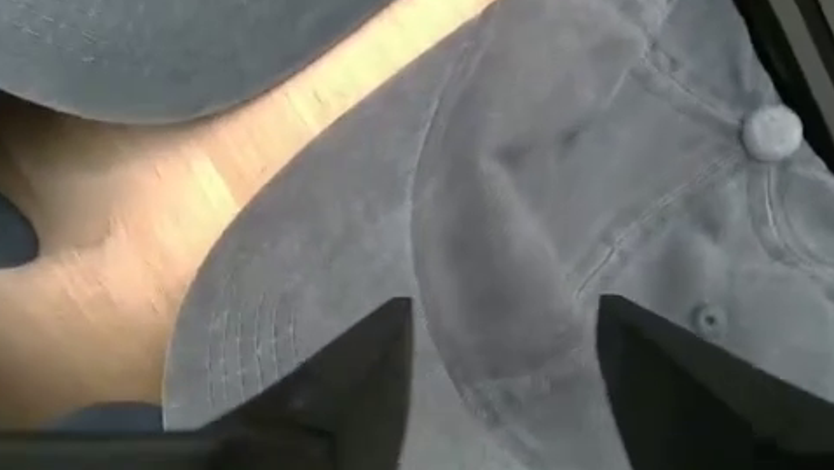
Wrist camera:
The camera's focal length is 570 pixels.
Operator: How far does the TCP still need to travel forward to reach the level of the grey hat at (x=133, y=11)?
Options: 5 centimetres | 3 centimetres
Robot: 5 centimetres
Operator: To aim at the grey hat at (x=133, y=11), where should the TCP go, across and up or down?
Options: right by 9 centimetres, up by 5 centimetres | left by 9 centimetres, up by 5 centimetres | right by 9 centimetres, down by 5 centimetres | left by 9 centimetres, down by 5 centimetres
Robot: left by 9 centimetres, up by 5 centimetres
